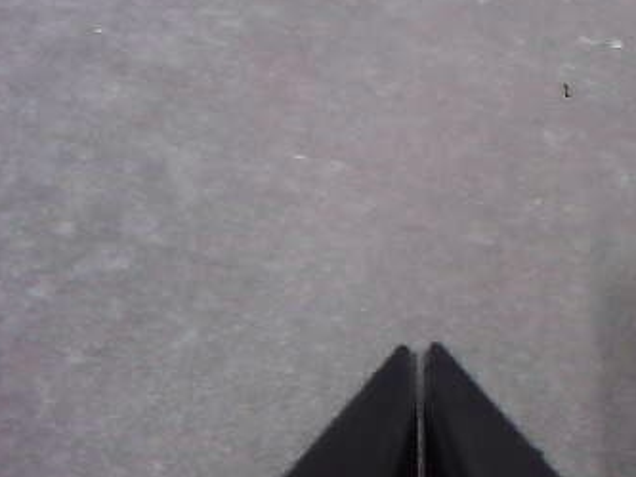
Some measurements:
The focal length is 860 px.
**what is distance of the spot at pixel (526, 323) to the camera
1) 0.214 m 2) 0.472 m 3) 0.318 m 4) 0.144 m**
3) 0.318 m

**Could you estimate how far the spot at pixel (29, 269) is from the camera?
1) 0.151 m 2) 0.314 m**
2) 0.314 m

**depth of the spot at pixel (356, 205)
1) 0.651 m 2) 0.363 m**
2) 0.363 m

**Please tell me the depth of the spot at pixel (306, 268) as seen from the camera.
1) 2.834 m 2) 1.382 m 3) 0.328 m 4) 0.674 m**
3) 0.328 m

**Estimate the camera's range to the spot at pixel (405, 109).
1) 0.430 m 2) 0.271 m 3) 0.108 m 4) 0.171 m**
1) 0.430 m

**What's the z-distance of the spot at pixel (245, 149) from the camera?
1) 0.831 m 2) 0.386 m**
2) 0.386 m

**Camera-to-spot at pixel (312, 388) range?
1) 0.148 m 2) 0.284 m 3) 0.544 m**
2) 0.284 m

